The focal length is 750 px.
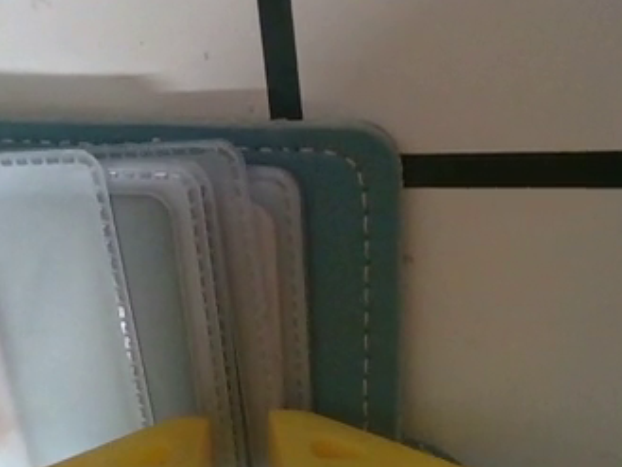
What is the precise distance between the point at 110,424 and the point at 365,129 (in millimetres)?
51

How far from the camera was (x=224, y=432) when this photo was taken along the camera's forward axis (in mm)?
95

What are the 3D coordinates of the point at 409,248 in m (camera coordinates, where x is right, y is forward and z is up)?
(0.011, 0.089, -0.002)

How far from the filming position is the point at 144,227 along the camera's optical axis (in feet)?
0.282

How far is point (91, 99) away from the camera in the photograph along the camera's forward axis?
92mm

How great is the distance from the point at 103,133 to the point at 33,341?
0.028m

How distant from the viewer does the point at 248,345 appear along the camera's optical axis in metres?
0.091

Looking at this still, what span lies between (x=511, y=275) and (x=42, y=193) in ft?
0.179

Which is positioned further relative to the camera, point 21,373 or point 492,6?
point 21,373

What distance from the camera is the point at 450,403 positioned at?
95mm

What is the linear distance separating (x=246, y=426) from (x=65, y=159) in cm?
4.0

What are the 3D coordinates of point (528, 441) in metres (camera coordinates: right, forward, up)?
(0.025, 0.094, -0.024)

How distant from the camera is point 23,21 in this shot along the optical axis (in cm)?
9.1

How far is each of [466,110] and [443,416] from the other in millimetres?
39

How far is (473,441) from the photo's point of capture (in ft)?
0.316

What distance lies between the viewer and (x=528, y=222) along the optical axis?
0.083 meters

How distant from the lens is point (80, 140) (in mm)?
94

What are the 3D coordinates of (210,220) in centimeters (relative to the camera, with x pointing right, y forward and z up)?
(-1.2, 8.6, 0.2)
